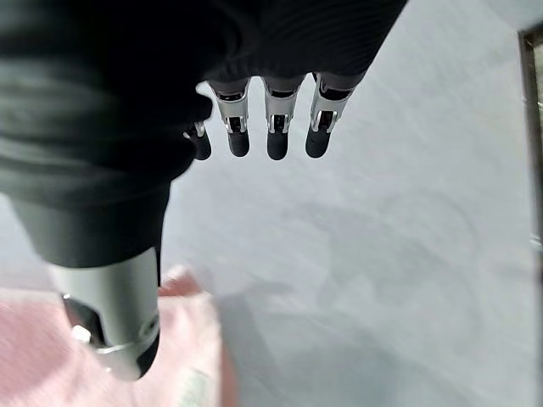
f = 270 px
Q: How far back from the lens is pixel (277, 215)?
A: 32cm
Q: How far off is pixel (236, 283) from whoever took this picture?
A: 30cm
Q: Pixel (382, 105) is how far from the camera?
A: 37cm
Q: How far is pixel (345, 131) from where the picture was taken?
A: 35cm
